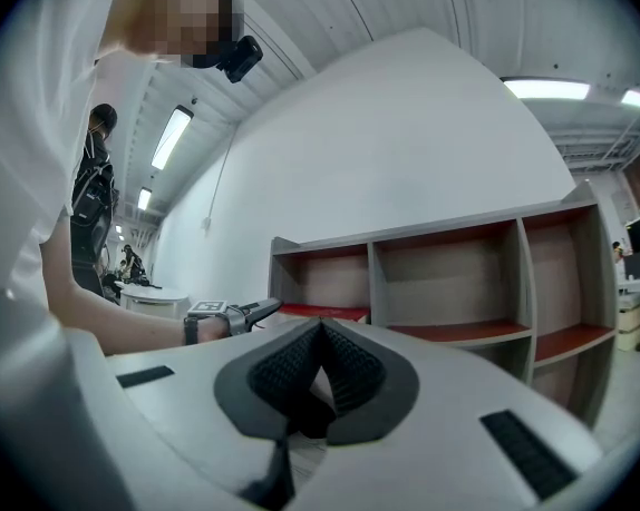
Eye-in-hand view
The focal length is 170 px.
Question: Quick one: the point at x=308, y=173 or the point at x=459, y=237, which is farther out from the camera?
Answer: The point at x=308, y=173, by depth.

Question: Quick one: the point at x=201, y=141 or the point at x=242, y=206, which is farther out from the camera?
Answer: The point at x=201, y=141, by depth.

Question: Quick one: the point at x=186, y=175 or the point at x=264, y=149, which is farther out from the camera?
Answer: The point at x=186, y=175, by depth.

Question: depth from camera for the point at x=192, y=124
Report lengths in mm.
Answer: Looks like 1493 mm.

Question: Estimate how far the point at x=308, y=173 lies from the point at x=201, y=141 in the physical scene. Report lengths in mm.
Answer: I get 2356 mm.

